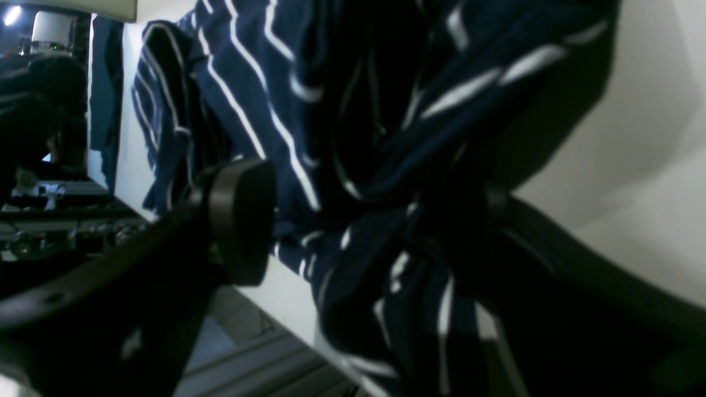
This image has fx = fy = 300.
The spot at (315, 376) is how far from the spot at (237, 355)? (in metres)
0.079 metres
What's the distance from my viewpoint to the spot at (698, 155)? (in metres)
0.074 metres
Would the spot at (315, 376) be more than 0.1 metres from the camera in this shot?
Yes
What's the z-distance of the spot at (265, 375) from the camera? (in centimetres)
27.3 centimetres
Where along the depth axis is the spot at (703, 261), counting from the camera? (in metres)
0.075 metres
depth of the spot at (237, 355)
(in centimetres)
29.2 centimetres
